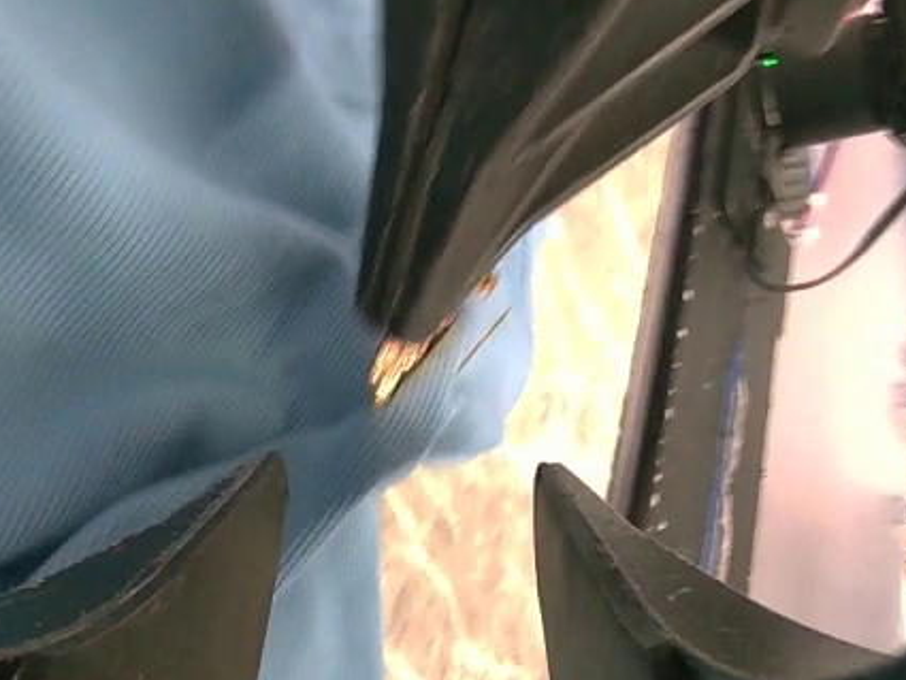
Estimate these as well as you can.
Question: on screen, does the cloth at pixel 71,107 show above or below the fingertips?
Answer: above

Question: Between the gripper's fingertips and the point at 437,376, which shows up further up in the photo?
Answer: the point at 437,376

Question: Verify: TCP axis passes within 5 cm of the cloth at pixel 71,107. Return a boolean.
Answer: false

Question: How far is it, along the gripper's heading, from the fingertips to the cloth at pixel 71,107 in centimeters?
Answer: 5.9 cm

